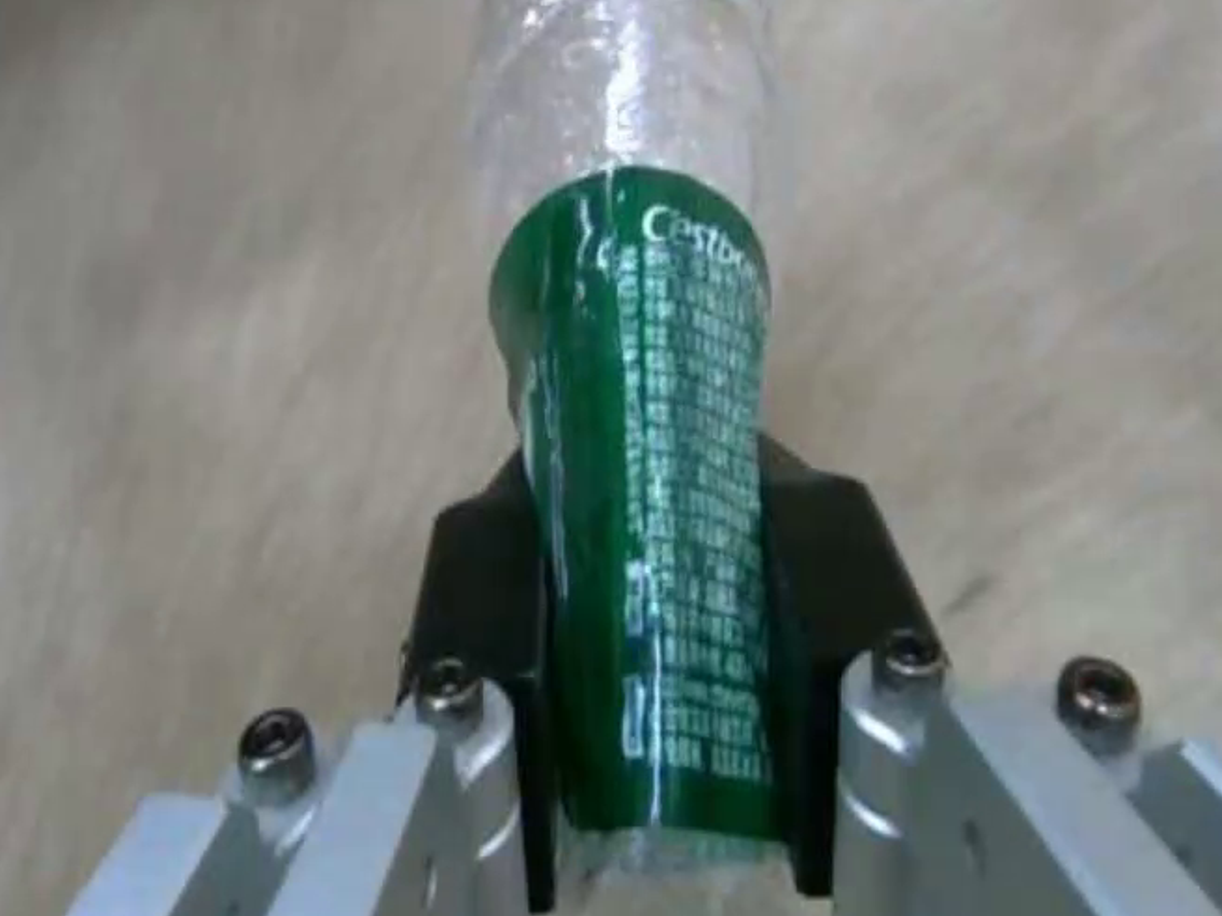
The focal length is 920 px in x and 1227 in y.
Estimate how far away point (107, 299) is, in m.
0.273
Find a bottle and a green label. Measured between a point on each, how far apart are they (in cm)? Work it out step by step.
Bottle: pixel (618, 129), depth ≈ 12.1 cm
Green label: pixel (631, 297), depth ≈ 11.2 cm
Gap across the image ≈ 1.7 cm
Depth gap = 12.1 - 11.2 = 0.9 cm
Distance = √(gap across the image² + depth gap²) = √(1.7² + 0.9²) = 1.9 cm
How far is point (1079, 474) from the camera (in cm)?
25.5
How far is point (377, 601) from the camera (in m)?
0.232
